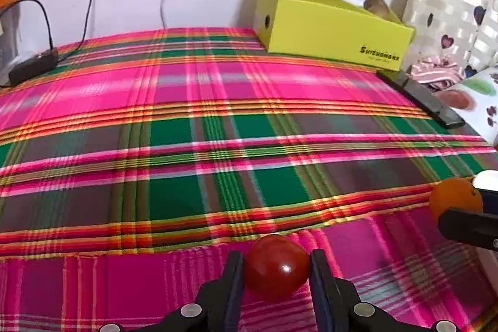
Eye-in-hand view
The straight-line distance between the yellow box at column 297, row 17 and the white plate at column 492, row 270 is 15.9 in.
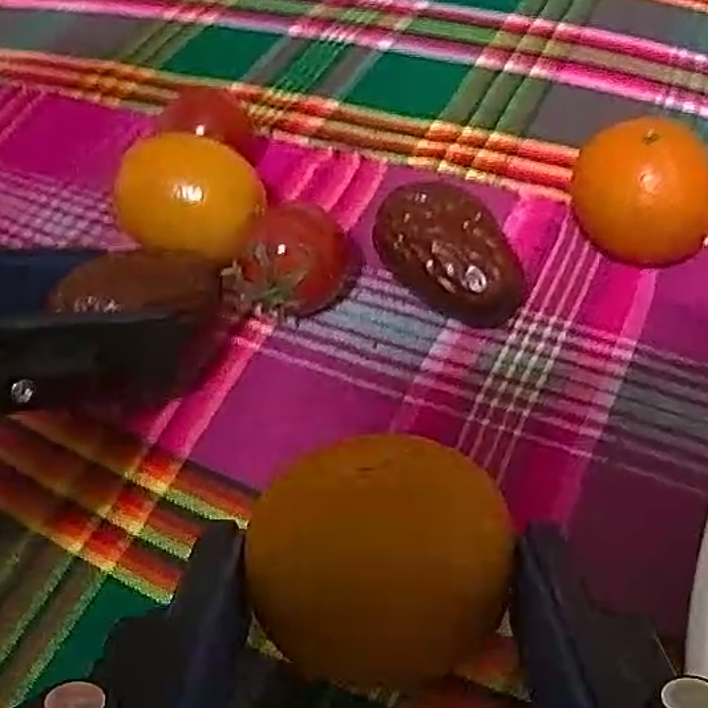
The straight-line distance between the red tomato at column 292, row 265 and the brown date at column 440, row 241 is 1.3 in.
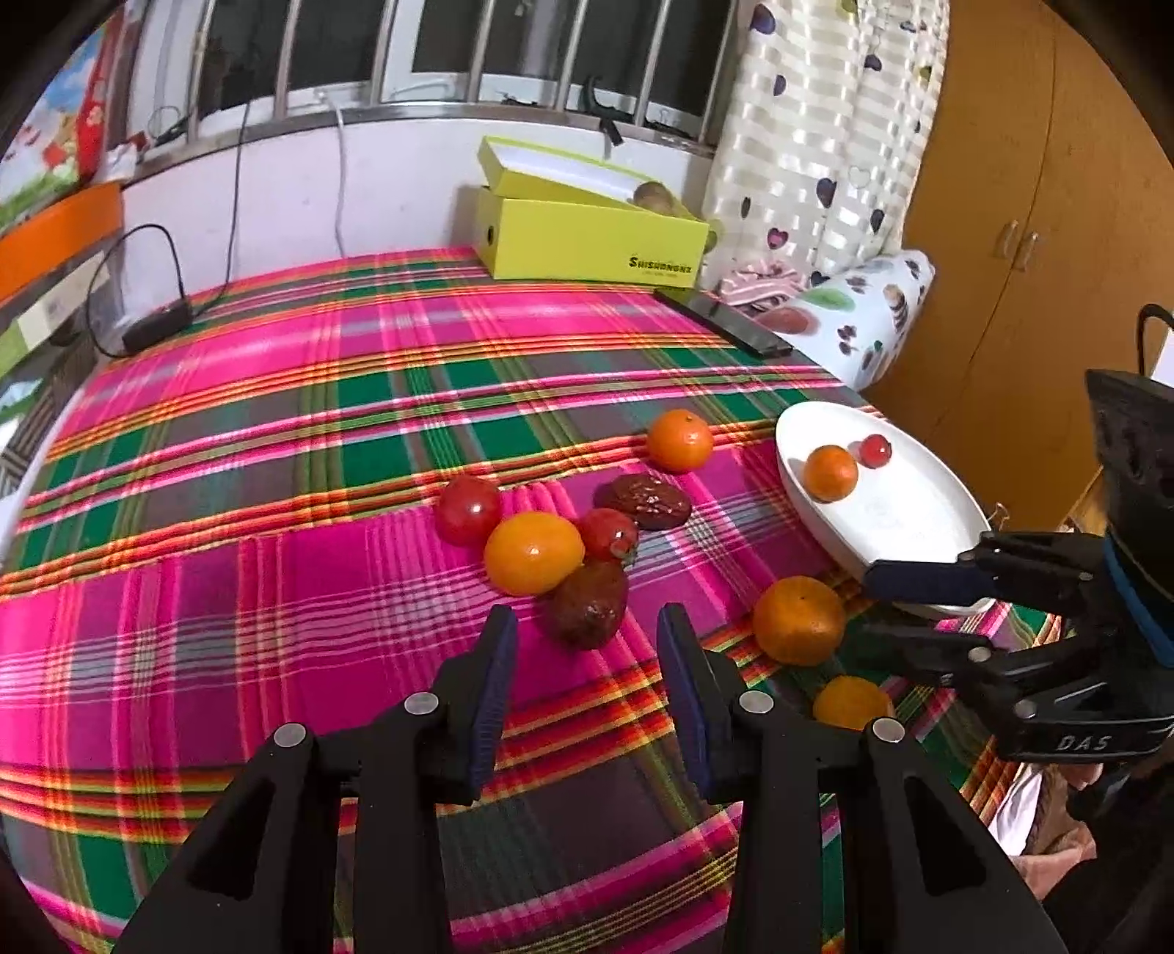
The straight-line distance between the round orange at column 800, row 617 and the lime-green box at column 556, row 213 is 17.7 in.
